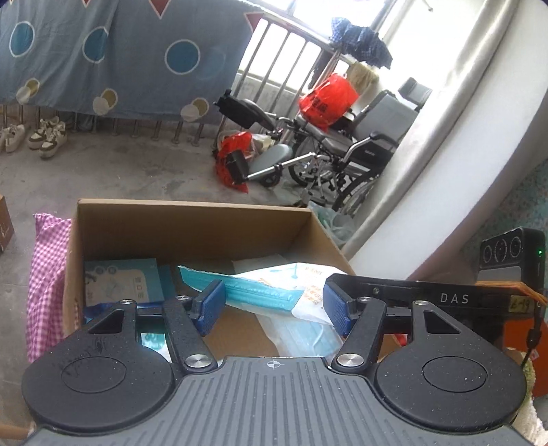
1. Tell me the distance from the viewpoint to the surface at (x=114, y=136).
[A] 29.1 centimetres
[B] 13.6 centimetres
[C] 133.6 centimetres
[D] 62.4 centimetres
[C] 133.6 centimetres
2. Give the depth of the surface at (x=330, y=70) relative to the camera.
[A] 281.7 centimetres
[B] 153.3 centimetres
[B] 153.3 centimetres
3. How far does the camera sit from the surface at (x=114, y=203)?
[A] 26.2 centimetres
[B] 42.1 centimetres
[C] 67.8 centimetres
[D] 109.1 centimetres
[A] 26.2 centimetres
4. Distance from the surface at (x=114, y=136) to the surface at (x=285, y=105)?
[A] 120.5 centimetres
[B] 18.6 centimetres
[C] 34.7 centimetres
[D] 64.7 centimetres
[A] 120.5 centimetres
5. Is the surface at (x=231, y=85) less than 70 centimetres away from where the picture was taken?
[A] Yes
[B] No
[B] No
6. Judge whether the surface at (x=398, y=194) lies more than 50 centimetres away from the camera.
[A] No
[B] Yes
[B] Yes
